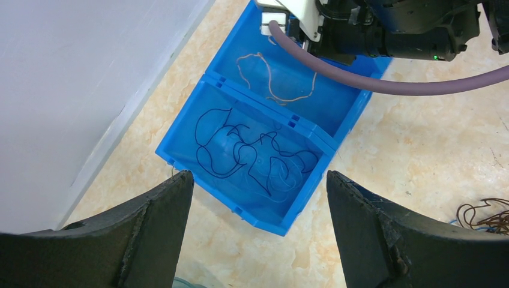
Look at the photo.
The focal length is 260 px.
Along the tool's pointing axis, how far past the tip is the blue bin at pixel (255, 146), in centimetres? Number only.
22.9
